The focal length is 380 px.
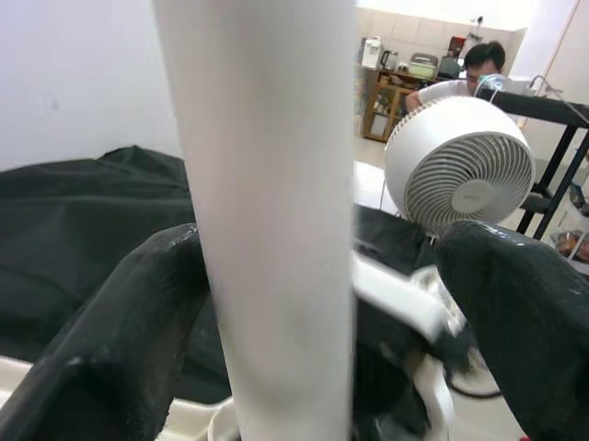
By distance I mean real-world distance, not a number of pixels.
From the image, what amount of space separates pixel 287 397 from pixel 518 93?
46.27 inches

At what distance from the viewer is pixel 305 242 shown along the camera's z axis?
71 millimetres

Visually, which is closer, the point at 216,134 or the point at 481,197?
the point at 216,134

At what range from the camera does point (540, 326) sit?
0.06 meters

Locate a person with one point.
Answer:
(479,70)

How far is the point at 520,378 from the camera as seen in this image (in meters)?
0.07

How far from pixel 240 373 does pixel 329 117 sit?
0.212ft

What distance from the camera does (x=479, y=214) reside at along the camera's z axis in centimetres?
74.4

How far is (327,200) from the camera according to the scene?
2.73 inches

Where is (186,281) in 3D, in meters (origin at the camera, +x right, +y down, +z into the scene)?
(-0.023, 0.013, 0.077)

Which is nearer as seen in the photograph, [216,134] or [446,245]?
[216,134]

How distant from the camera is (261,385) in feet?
0.29

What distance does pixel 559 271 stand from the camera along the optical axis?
0.07m

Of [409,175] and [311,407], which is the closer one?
[311,407]

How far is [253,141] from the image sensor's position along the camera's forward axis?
2.39 inches

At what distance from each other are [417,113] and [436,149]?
0.402ft

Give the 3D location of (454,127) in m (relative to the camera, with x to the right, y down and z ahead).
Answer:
(0.283, -0.168, 0.669)
